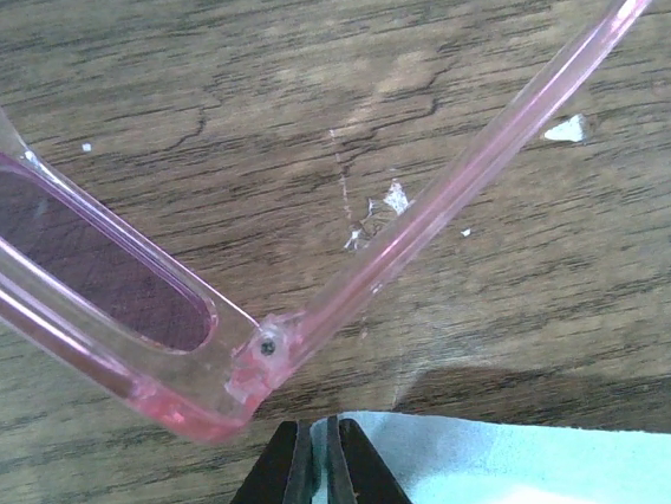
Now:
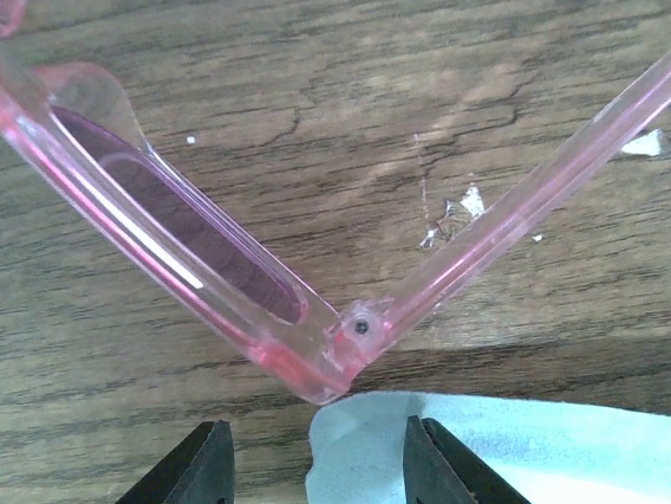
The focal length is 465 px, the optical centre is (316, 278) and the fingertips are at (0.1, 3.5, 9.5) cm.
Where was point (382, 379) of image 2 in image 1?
[315, 391]
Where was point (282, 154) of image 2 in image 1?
[189, 158]
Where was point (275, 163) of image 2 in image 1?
[183, 169]
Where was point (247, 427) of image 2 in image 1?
[175, 453]
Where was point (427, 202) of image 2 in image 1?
[348, 202]
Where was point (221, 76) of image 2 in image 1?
[115, 75]
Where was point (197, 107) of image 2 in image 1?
[91, 110]
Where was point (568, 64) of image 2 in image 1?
[486, 49]
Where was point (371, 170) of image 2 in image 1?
[287, 171]
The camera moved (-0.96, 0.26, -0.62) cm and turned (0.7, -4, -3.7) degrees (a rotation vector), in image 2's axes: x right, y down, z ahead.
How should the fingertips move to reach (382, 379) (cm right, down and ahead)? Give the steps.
Match in image 1: (315, 391)
Lens distortion: small
With the camera's turn undone = (315, 391) rotated by (-0.7, 4, 3.7) degrees = (340, 398)
Shift in x = 340 − 382 = -42 px
Pixels from centre = 340 − 316 = 24 px
Depth = (focal length × move right − pixels from centre × move ahead) ÷ shift = (465 × (-0.96) − 24 × (-0.62)) ÷ (-42) = (-446.4 − (-14.88)) ÷ (-42) = -431.52 ÷ (-42) = 10.3 cm
Right of the camera = (x − centre x) × depth ÷ focal length = (382 − 316) × 10.3 ÷ 465 = 1.5 cm
Down from the camera = (y − centre y) × depth ÷ focal length = (379 − 278) × 10.3 ÷ 465 = 2.2 cm
Offset = (right, down, depth) − fingertips = (1.5, 2.2, 10.3) − (0.1, 3.5, 9.5) = (1.4, -1.3, 0.8) cm
Is that point where the fingertips would close? maybe
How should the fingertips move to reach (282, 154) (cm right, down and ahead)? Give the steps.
Match in image 1: (189, 158)
Lens distortion: small
With the camera's turn undone = (189, 158) rotated by (-0.7, 4, 3.7) degrees = (231, 159)
Shift in x = 231 − 282 = -51 px
Pixels from centre = 231 − 316 = -85 px
Depth = (focal length × move right − pixels from centre × move ahead) ÷ shift = (465 × (-0.96) − (-85) × (-0.62)) ÷ (-51) = (-446.4 − 52.7) ÷ (-51) = -499.1 ÷ (-51) = 9.8 cm
Right of the camera = (x − centre x) × depth ÷ focal length = (282 − 316) × 9.8 ÷ 465 = -0.7 cm
Down from the camera = (y − centre y) × depth ÷ focal length = (154 − 278) × 9.8 ÷ 465 = -2.6 cm
Offset = (right, down, depth) − fingertips = (-0.7, -2.6, 9.8) − (0.1, 3.5, 9.5) = (-0.8, -6.1, 0.3) cm
Is that point where the fingertips would close? no
